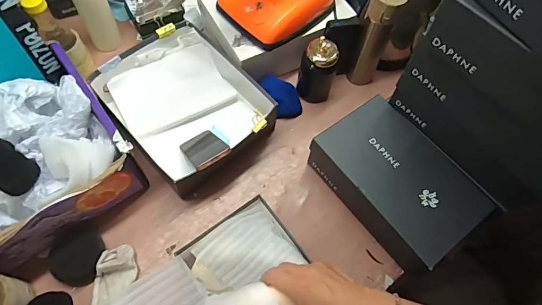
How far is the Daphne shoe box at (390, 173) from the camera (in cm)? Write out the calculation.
Edge pixels: (339, 120), (456, 245)
Actual size ≈ 33.1 cm
Size in the image = √((456 − 339)² + (245 − 120)²) = 171 px
Focal length ≈ 370 px
Distance = focal length × actual size ÷ size in the image = 370 × 33.1 ÷ 171 = 71.6 cm
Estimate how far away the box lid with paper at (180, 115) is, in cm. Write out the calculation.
Edge pixels: (141, 42), (229, 159)
Actual size ≈ 31.1 cm
Size in the image = √((229 − 141)² + (159 − 42)²) = 146 px
Distance = focal length × actual size ÷ size in the image = 370 × 31.1 ÷ 146 = 78.8 cm
